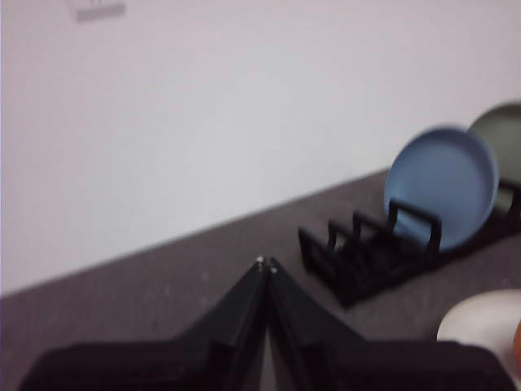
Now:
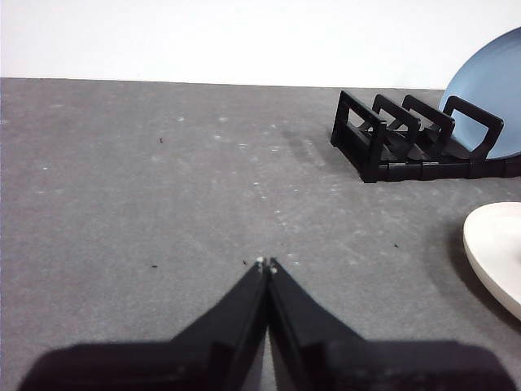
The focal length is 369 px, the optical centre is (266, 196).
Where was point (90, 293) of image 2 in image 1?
out of view
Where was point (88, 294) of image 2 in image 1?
out of view
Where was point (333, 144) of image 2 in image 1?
[307, 269]
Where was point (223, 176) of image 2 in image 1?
hidden
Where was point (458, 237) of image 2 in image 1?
hidden
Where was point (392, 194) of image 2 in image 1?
[372, 315]
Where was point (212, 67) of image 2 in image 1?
[183, 220]
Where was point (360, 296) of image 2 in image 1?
out of view
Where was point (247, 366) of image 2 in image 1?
on the gripper
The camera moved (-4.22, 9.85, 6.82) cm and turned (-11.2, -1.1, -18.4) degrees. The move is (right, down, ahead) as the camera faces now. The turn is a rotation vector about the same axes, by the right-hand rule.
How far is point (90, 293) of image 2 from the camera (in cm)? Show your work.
Match in image 1: out of view, so can't triangulate
Depth by eye ≈ 27.1 cm
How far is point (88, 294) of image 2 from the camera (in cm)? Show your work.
Match in image 1: out of view, so can't triangulate
Depth by eye ≈ 27.0 cm
